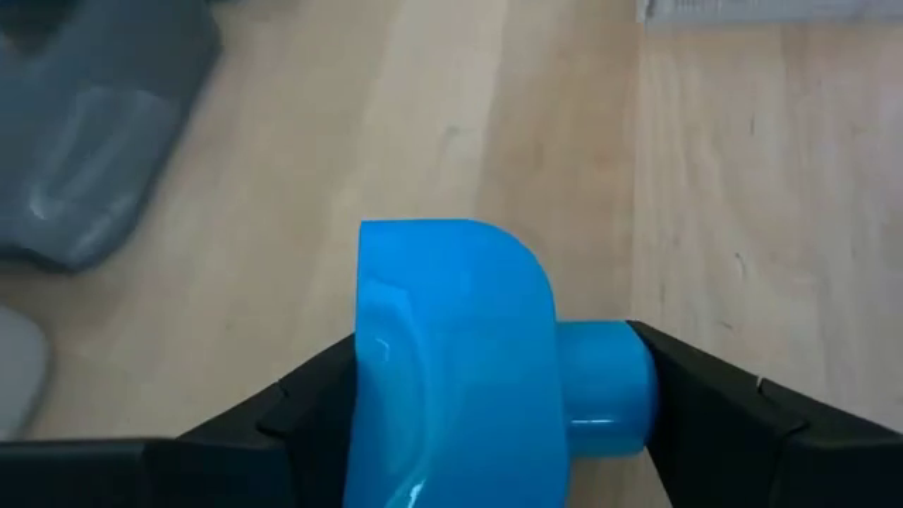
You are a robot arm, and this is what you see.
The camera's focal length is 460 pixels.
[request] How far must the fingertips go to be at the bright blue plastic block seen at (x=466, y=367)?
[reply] 3.0cm away.
